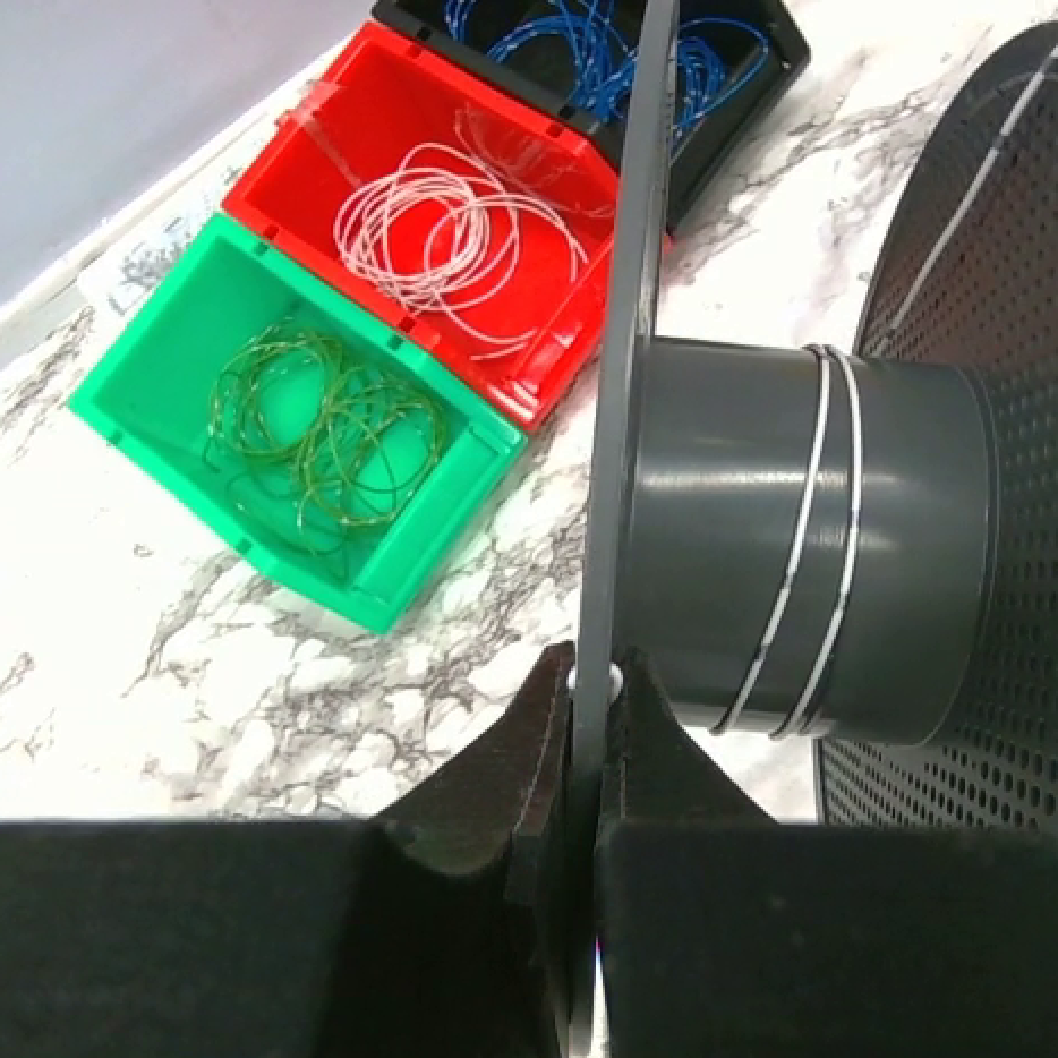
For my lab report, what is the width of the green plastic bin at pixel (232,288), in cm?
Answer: Just about 11.9 cm.
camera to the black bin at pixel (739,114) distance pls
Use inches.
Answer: Estimated at 17.3 in.
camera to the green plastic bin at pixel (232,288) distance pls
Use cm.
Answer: The camera is 44.9 cm from the green plastic bin at pixel (232,288).
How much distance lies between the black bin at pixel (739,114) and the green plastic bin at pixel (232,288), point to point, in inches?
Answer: It's about 10.7 in.
